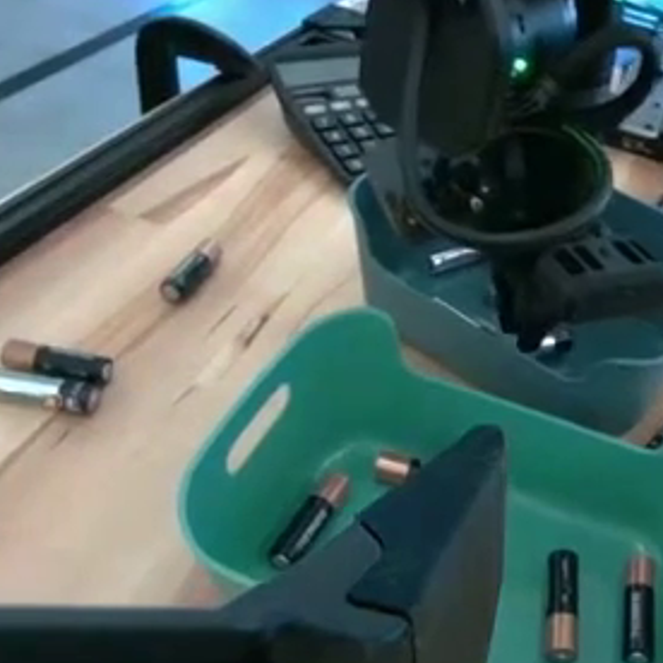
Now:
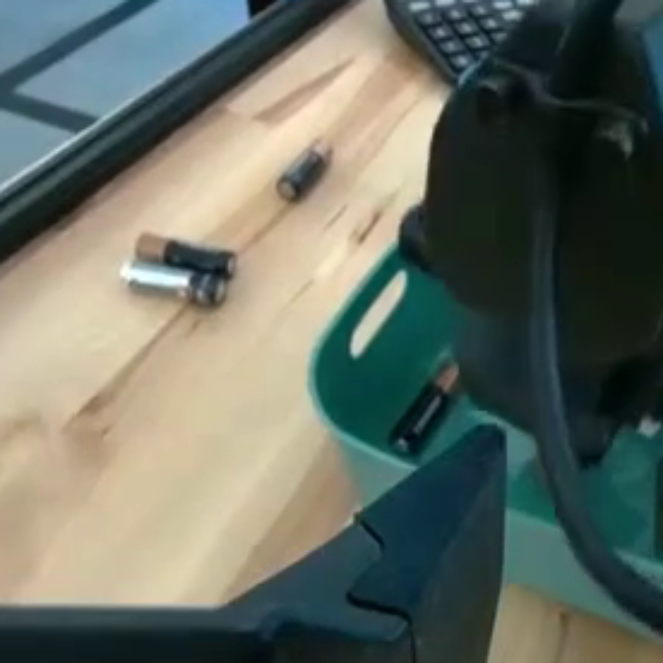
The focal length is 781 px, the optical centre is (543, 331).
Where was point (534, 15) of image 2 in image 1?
moved
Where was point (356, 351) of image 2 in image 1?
[233, 467]
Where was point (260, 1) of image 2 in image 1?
[153, 98]
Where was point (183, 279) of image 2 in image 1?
[52, 388]
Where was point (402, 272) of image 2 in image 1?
[283, 385]
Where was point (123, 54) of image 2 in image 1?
[8, 129]
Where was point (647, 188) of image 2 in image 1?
moved
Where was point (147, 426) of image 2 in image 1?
[2, 549]
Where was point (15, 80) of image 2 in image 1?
out of view
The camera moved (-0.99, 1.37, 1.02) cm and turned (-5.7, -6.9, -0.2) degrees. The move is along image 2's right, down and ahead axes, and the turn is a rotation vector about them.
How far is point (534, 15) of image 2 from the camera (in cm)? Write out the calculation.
Match in image 1: it moved, so can't triangulate
Estimated depth: about 14.9 cm
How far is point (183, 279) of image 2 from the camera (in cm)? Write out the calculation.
Match in image 1: (52, 388)
Lens distortion: small
With the camera's turn undone = (52, 388) rotated by (5.7, 6.9, 0.2) degrees = (175, 308)
Disparity in y = 308 - 279 = 29 px
Pixels from centre = 308 - 331 = -23 px
Depth = (focal length * move down - pixels from centre * move ahead) / disparity = (781 * 1.37 - (-23) * 1.02) / 29 = (1069.97 - (-23.46)) / 29 = 1093.43 / 29 = 37.7 cm
